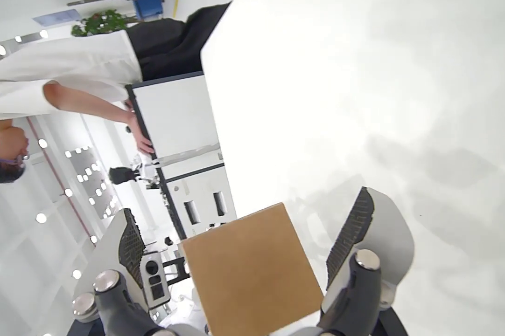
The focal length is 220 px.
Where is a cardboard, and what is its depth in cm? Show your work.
Position in the image: (251, 272)
Endpoints: (230, 222), (273, 331)
Size in pixels = √((273 - 230)² + (331 - 222)²) = 117 px
Real size ≈ 8.2 cm
Depth = focal length × real size / size in pixels = 220 × 8.2 / 117 = 15.4 cm
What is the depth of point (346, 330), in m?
0.062
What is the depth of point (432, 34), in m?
0.108
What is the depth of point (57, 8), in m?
4.096
